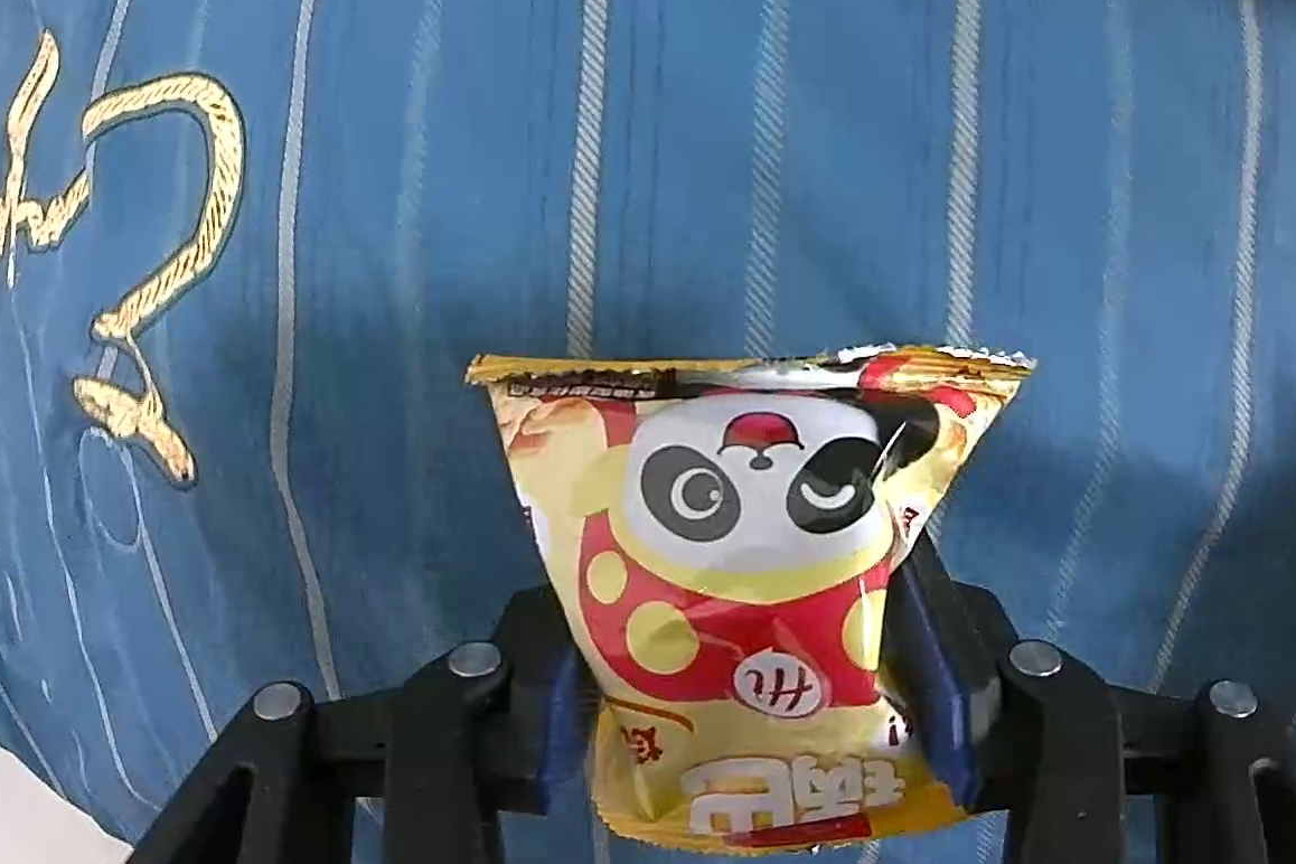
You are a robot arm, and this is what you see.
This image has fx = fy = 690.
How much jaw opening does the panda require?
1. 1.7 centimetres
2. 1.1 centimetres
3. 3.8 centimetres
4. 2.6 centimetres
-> 3.
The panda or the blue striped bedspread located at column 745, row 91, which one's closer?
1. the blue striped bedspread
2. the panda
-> 2.
